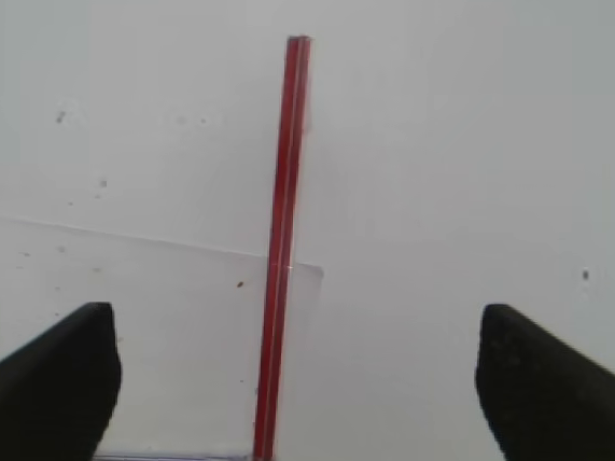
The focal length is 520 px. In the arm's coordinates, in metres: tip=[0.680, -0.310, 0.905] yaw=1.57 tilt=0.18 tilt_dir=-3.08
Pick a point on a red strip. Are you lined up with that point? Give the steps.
Red strip: pixel (283, 249)
Spot straight below the gripper: (299, 212)
Error right in the picture ≈ -0.008 m
Error up in the picture ≈ -0.019 m
Picture right, in the arm's axes = (cos(yaw), sin(yaw)) = (cos(1.57), sin(1.57)) = (0.001, 1.000)
Picture up, in the arm's axes = (-sin(yaw), cos(yaw)) = (-1.000, 0.001)
Move = error right * picture right + error up * picture up = -0.008 * (0.001, 1.000) + (-0.019) * (-1.000, 0.001) = (0.019, -0.008) m
Goal = tip + move = (0.680, -0.310) + (0.019, -0.008) = (0.699, -0.318) m
Length of the move = sqrt(0.019^2 + (-0.008)^2) = 0.021 m
Lined up (within 0.02 m)? 0.021 >= 0.02, so no
